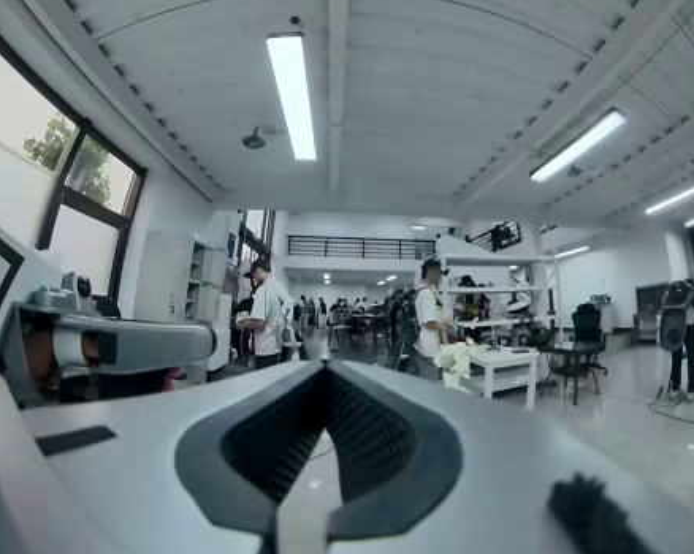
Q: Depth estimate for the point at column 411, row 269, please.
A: About 4.674 meters
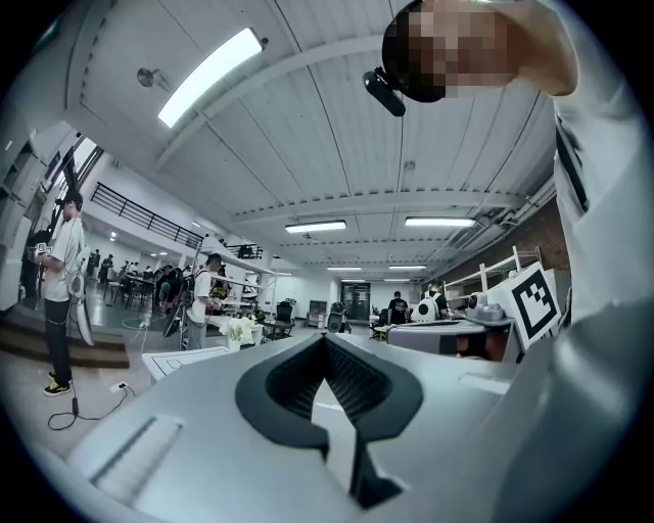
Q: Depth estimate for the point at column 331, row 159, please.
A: About 1.785 meters
